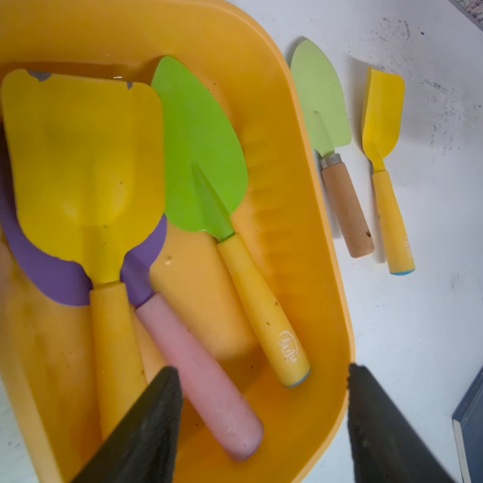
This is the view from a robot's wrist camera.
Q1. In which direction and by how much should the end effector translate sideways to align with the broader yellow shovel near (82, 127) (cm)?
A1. left: 9.6 cm

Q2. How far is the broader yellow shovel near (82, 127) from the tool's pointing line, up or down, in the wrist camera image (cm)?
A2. up: 4.6 cm

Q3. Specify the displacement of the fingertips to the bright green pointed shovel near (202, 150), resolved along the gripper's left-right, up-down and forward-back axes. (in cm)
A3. left: 4.6 cm / up: 1.9 cm / forward: 14.5 cm

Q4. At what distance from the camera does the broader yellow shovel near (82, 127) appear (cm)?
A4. 16.3 cm

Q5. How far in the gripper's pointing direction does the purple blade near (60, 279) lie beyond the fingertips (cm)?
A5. 6.4 cm

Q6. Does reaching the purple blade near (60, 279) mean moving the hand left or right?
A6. left

